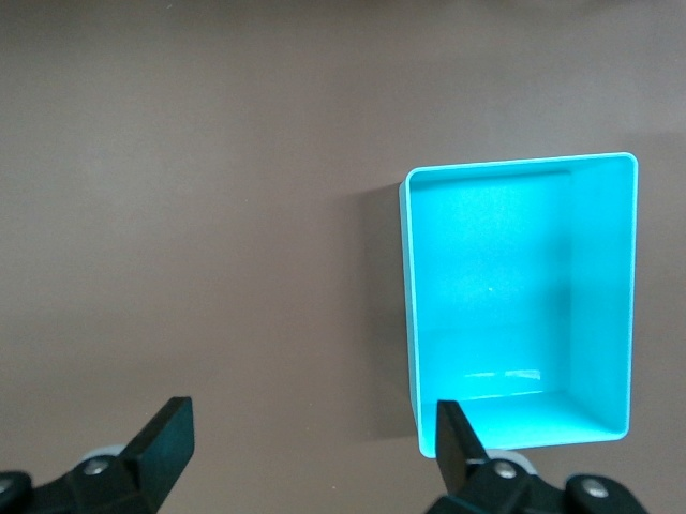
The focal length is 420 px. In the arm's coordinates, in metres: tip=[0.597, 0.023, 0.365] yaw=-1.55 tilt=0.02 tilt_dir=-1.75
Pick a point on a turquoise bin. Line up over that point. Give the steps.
Turquoise bin: at (520, 246)
Going straight down, the gripper lands at: (328, 271)
Gap right in the picture ≈ 0.246 m
Gap up in the picture ≈ 0.029 m
Picture right, in the arm's axes = (cos(yaw), sin(yaw)) = (cos(-1.55), sin(-1.55)) = (0.021, -1.000)
Picture up, in the arm's axes = (-sin(yaw), cos(yaw)) = (1.000, 0.021)
Move = gap right × picture right + gap up × picture up = 0.246 × (0.021, -1.000) + 0.029 × (1.000, 0.021) = (0.034, -0.245) m
Goal = tip + move = (0.597, 0.023) + (0.034, -0.245) = (0.631, -0.222) m
Length of the move = √(0.034² + (-0.245)²) = 0.247 m
Lined up before moving (within 0.02 m)? 0.247 ≥ 0.02, so no
